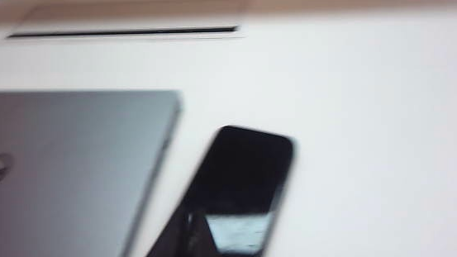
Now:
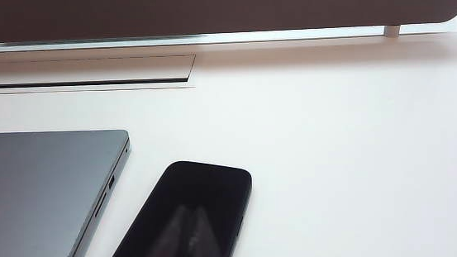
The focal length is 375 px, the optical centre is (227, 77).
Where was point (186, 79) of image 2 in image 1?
[236, 28]
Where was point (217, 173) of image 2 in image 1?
[264, 142]
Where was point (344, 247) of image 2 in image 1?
[386, 226]
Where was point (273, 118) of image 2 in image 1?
[324, 78]
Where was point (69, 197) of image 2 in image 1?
[130, 161]
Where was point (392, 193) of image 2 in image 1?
[443, 171]
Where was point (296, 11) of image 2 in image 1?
out of view
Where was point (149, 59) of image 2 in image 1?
[198, 3]
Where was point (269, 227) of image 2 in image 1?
[313, 199]
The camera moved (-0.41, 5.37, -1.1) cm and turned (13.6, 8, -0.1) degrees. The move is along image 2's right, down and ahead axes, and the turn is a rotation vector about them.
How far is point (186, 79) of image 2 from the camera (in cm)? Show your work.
Same point in image 1: (236, 28)
Lens distortion: small
Without the rotation = (236, 28) rotated by (-13.6, -8, 0.1) degrees = (183, 118)
Shift in y = 118 - 79 = 39 px
Pixels from centre = 118 - 77 = 41 px
Depth = (focal length · move down - pixels from centre · move ahead) / shift = (375 · 5.37 - 41 · (-1.1)) / 39 = (2013.75 - (-45.1)) / 39 = 2058.85 / 39 = 52.8 cm
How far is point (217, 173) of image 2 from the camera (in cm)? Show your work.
Same point in image 1: (264, 142)
Lens distortion: small
Without the rotation = (264, 142) rotated by (-13.6, -8, 0.1) degrees = (212, 239)
Shift in y = 239 - 173 = 66 px
Pixels from centre = 239 - 77 = 162 px
Depth = (focal length · move down - pixels from centre · move ahead) / shift = (375 · 5.37 - 162 · (-1.1)) / 66 = (2013.75 - (-178.2)) / 66 = 2191.95 / 66 = 33.2 cm
